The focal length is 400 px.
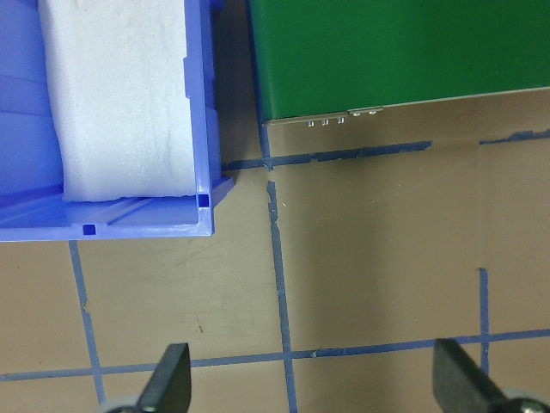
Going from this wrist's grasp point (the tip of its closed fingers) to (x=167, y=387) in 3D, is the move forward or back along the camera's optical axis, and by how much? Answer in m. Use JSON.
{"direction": "back", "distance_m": 0.043}

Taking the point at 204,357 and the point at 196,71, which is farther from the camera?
the point at 204,357

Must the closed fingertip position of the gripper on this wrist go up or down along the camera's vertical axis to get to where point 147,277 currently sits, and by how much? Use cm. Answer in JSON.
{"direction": "down", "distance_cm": 2.4}

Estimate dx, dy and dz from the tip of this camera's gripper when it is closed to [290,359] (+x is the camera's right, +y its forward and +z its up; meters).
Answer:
(0.003, 0.327, -0.127)

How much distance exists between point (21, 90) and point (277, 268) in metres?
0.313

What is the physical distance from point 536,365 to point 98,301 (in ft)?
1.767

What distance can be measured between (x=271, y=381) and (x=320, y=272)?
6.02 inches

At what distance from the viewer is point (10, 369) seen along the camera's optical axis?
49.4 centimetres

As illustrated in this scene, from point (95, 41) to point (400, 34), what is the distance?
0.290 meters

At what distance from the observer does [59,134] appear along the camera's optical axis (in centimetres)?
40.5

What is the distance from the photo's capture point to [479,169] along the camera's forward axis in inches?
17.47

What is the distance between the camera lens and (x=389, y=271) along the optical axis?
46.6 centimetres

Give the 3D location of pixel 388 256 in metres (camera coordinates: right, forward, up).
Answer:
(0.129, 0.463, -0.057)

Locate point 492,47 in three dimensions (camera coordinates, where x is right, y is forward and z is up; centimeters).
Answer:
(19.2, 35.4, 14.3)

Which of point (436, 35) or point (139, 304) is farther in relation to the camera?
point (139, 304)

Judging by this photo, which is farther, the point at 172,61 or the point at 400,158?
the point at 400,158

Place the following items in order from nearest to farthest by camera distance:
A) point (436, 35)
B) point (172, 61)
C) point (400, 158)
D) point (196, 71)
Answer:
point (196, 71) → point (436, 35) → point (172, 61) → point (400, 158)

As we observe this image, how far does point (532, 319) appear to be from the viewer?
47.6 cm

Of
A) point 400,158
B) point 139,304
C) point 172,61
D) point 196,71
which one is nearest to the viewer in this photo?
point 196,71

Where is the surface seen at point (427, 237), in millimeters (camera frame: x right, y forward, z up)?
(173, 458, -34)

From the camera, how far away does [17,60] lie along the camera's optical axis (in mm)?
364

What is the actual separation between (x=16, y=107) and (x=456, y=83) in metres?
0.399

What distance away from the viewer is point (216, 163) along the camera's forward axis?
397mm

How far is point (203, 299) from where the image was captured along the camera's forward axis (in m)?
0.475

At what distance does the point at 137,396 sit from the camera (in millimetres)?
498

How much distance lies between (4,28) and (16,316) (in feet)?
1.071

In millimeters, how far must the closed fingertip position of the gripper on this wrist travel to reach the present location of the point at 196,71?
226
